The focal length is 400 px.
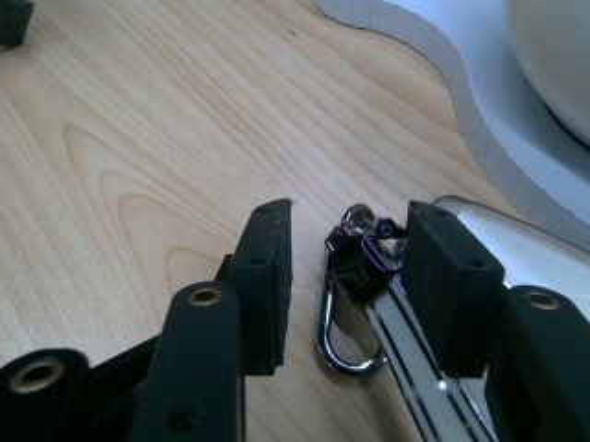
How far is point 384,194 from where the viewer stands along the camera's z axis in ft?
0.468

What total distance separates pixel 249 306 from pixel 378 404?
5.7 cm

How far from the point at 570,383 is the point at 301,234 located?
0.094m

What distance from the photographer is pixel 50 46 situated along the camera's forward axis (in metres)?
0.191

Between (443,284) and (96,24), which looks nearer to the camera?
(443,284)

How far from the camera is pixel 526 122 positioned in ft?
0.463

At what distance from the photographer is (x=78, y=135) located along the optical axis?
162mm

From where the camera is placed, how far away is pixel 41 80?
0.179m

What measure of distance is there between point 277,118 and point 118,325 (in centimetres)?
9.5

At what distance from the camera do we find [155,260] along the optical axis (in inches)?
5.23

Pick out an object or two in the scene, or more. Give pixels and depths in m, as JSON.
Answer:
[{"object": "worktop", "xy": [93, 139], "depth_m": 0.161}, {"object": "lanyard clip", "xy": [351, 319], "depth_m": 0.114}, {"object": "white stand", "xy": [517, 174], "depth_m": 0.132}]

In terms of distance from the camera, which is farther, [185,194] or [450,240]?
[185,194]

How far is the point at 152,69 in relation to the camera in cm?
18.1

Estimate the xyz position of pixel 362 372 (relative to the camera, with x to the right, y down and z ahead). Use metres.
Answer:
(0.019, 0.043, 0.111)

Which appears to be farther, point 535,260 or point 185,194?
point 185,194

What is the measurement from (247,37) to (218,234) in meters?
0.106

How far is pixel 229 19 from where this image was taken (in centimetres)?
19.9

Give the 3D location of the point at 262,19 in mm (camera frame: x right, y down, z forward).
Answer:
(-16, -100, 198)
